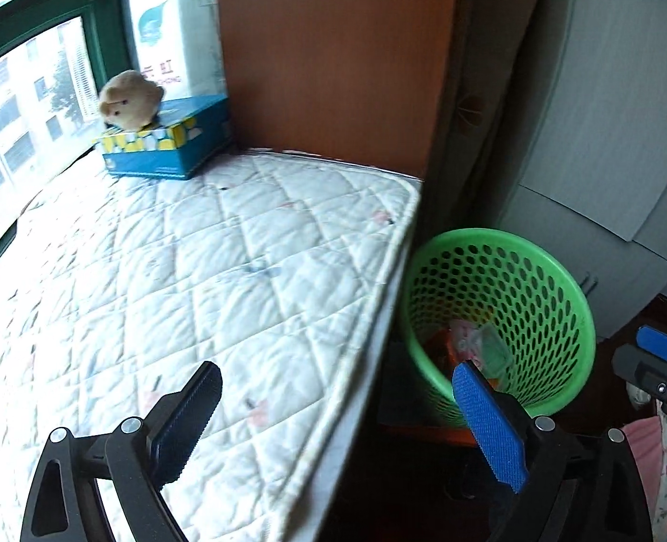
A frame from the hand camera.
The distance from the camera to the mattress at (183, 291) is two hundred fifty-six millimetres.
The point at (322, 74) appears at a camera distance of three hundred seven millimetres.
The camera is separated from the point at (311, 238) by two hundred ninety-four millimetres.
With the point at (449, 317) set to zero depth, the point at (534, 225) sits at eighty millimetres.
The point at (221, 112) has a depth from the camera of three hundred eighty-six millimetres.
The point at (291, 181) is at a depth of three hundred sixty-one millimetres.
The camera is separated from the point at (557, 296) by three hundred thirty-three millimetres.
